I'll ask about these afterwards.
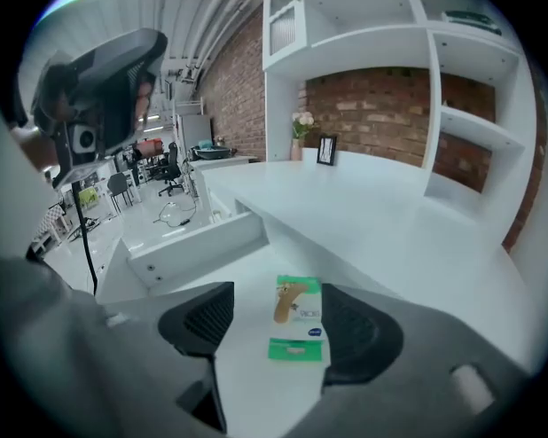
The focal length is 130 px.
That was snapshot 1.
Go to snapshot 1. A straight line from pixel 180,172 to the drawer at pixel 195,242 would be 3.44 metres long.
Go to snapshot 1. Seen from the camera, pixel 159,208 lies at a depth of 2.05 metres.
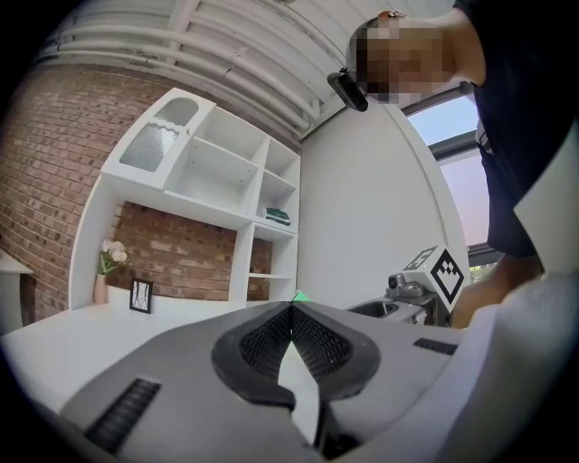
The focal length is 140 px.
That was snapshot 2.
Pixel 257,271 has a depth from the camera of 0.96 metres.
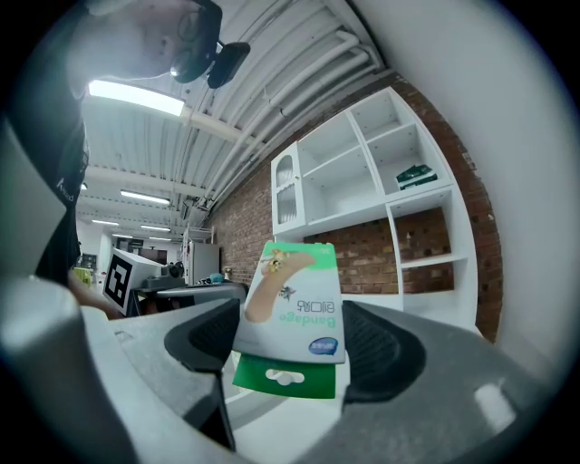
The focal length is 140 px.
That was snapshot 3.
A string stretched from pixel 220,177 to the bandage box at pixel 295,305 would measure 2.90 metres.
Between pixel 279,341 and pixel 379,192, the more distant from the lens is pixel 379,192.
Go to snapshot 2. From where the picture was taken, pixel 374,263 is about 0.75 metres away.
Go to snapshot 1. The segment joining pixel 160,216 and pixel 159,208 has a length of 0.39 metres.
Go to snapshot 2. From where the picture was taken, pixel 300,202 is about 1.43 metres away.
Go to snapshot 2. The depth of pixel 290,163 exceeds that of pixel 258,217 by 0.41 metres.
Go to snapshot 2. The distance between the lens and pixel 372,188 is 0.87 metres.
